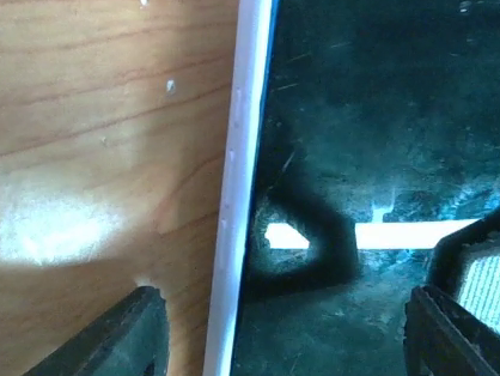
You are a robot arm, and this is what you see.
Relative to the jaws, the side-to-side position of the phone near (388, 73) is 2 centimetres right.
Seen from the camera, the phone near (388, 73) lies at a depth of 10 centimetres.
